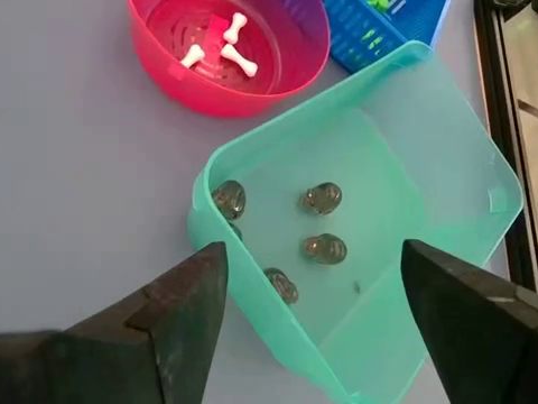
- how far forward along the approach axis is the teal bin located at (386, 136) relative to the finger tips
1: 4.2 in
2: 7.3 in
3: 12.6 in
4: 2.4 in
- 2
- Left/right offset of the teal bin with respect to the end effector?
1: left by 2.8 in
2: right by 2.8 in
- 2
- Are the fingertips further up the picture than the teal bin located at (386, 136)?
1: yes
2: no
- 2
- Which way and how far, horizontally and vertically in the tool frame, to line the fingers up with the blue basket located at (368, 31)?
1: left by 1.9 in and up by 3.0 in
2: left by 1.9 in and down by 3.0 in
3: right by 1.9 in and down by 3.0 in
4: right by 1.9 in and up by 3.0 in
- 4
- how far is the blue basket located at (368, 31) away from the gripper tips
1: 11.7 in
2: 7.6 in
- 2
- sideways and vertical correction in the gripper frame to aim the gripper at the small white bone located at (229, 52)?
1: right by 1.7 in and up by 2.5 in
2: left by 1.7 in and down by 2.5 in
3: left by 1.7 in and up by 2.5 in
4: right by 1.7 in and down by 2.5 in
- 3
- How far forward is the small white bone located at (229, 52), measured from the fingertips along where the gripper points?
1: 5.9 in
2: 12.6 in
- 1
